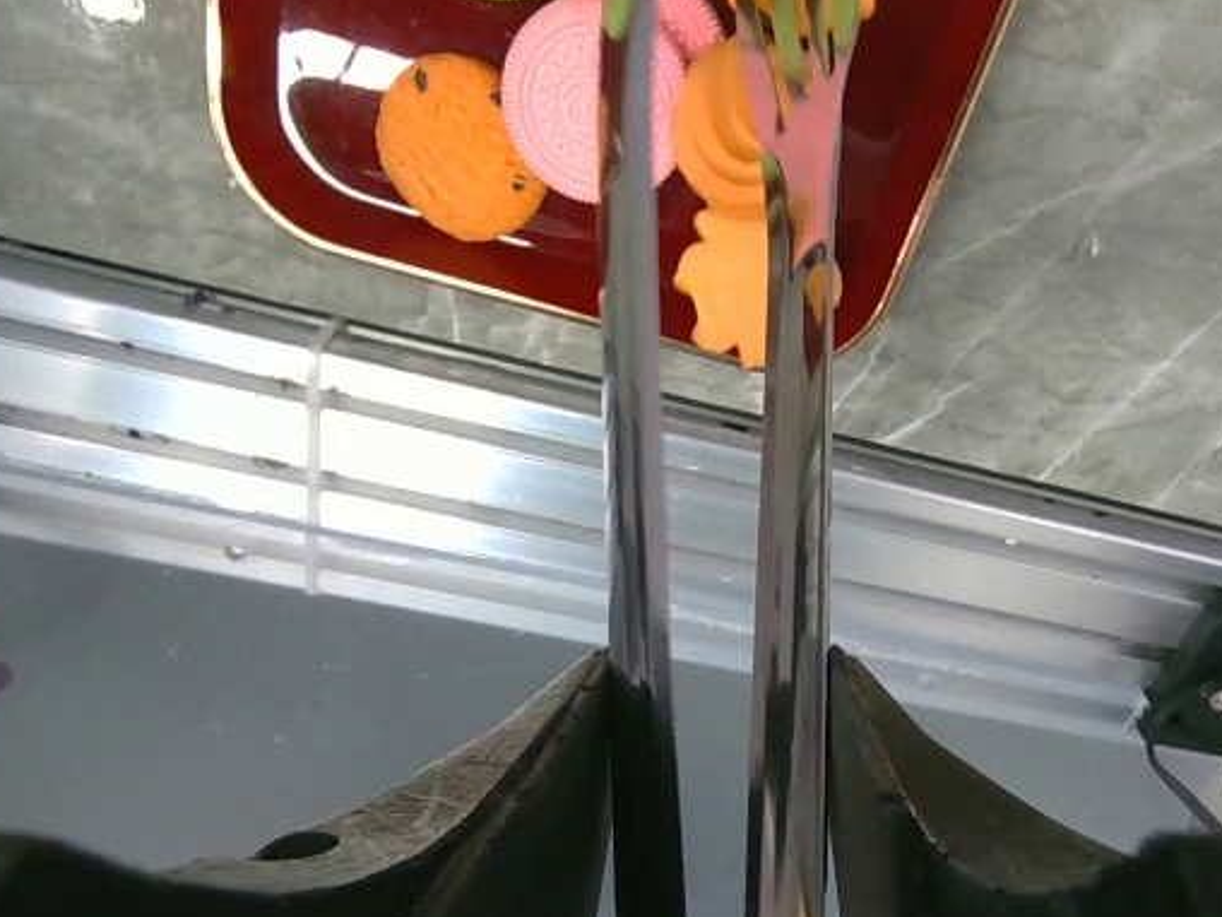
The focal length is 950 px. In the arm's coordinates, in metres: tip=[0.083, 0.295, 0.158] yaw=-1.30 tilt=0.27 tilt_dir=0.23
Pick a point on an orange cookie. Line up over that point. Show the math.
Orange cookie: at (727, 128)
Going straight down, the gripper lands at: (719, 677)
Error right in the picture ≈ 0.000 m
Error up in the picture ≈ 0.058 m
Picture right, in the arm's axes = (cos(yaw), sin(yaw)) = (cos(-1.30), sin(-1.30)) = (0.267, -0.964)
Picture up, in the arm's axes = (-sin(yaw), cos(yaw)) = (0.964, 0.267)
Move = error right * picture right + error up * picture up = 0.000 * (0.267, -0.964) + 0.058 * (0.964, 0.267) = (0.056, 0.015) m
New position = tip + move = (0.083, 0.295) + (0.056, 0.015) = (0.139, 0.310) m
Distance to move = sqrt(0.056^2 + 0.015^2) = 0.058 m
Lined up to begin with (within 0.02 m)? 0.058 >= 0.02, so no
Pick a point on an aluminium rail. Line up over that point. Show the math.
Aluminium rail: at (448, 470)
Going straight down, the gripper lands at: (719, 677)
Error right in the picture ≈ -0.090 m
Error up in the picture ≈ -0.043 m (measured in the arm's xy plane; from this camera angle, the point appears above the landing spot)
Picture right, in the arm's axes = (cos(yaw), sin(yaw)) = (cos(-1.30), sin(-1.30)) = (0.267, -0.964)
Picture up, in the arm's axes = (-sin(yaw), cos(yaw)) = (0.964, 0.267)
Move = error right * picture right + error up * picture up = -0.090 * (0.267, -0.964) + (-0.043) * (0.964, 0.267) = (-0.065, 0.075) m
New position = tip + move = (0.083, 0.295) + (-0.065, 0.075) = (0.018, 0.370) m
Distance to move = sqrt((-0.065)^2 + 0.075^2) = 0.099 m
Lined up to begin with (within 0.02 m)? 0.099 >= 0.02, so no
